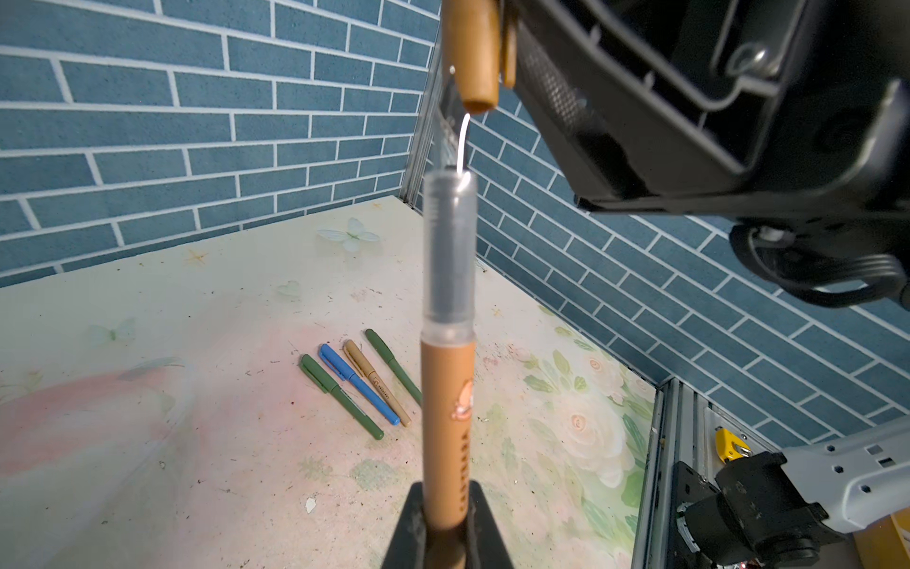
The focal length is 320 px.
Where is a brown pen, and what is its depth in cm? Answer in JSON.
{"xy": [361, 364], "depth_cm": 41.6}
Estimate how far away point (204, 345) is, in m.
0.372
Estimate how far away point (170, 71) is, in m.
0.355
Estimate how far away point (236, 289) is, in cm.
44.0
